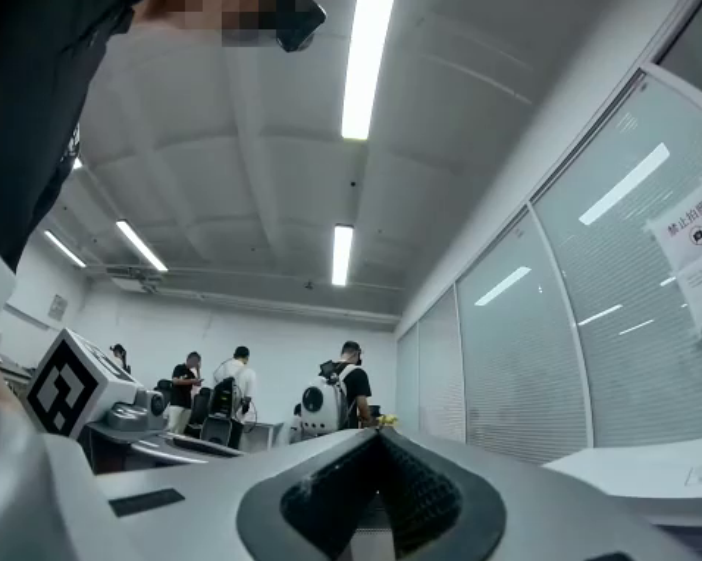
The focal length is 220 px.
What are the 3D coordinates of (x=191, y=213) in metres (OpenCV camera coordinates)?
(-2.616, -1.162, 3.354)

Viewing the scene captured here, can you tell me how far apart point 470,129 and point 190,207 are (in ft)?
13.032

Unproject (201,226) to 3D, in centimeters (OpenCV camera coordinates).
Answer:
(-259.9, -99.6, 363.5)

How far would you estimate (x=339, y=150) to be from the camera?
2.461 metres

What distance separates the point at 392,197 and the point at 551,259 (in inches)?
85.35

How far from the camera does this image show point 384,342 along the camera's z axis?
3949 mm

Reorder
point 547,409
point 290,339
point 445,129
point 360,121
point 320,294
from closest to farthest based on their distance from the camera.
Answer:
point 547,409
point 360,121
point 445,129
point 290,339
point 320,294

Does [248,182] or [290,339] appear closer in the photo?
[248,182]

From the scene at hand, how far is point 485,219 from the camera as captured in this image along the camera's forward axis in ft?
5.575

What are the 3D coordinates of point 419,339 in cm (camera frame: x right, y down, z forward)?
(90.8, 78.5, 279.6)

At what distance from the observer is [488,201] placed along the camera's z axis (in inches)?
66.17

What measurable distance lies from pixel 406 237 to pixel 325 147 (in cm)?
167.5

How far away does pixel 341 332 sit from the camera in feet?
13.163

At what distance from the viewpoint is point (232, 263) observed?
438.7 centimetres

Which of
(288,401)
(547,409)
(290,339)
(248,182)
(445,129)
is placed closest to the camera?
(547,409)

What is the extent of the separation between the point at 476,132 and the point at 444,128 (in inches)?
13.13

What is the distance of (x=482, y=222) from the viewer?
173.7cm

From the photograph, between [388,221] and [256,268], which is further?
[256,268]

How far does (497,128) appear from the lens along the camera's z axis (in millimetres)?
1616

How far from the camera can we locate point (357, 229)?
338.6cm

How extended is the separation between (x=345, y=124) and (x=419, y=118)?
39.30 inches

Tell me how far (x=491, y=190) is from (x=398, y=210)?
4.678 feet

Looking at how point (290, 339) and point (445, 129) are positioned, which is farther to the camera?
point (290, 339)
